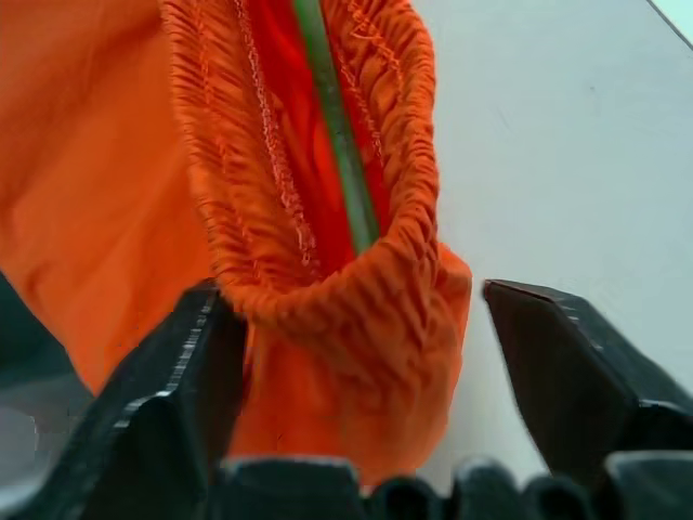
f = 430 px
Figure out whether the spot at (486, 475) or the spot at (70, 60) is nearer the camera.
The spot at (486, 475)

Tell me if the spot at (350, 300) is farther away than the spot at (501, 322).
No

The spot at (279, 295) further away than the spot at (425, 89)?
No

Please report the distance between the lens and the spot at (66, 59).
179 millimeters

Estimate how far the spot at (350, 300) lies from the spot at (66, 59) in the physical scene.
185 millimeters

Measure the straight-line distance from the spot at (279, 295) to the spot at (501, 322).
51 millimeters

